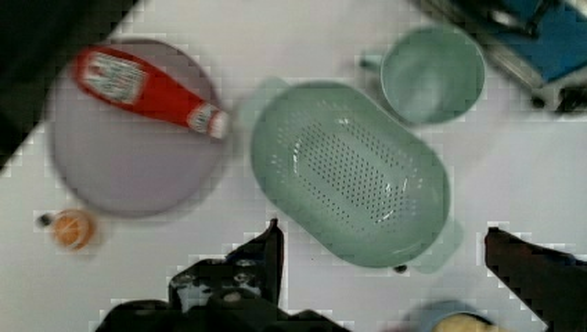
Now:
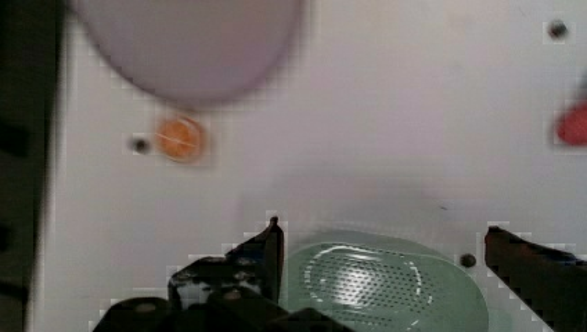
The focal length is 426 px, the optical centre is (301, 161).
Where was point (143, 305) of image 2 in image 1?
on the gripper
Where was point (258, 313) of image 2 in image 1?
on the gripper
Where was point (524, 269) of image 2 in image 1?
on the gripper
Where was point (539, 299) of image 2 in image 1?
on the gripper
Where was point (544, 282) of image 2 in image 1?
on the gripper
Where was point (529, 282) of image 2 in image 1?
on the gripper
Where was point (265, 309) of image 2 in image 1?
on the gripper
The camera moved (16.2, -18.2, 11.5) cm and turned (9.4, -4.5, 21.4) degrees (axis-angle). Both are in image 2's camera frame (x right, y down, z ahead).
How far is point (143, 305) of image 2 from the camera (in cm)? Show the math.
Match in image 1: it moves with the camera, so can't triangulate
Estimated depth ≈ 9.8 cm
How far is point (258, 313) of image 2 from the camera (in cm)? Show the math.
Match in image 1: it moves with the camera, so can't triangulate
Estimated depth ≈ 9.6 cm
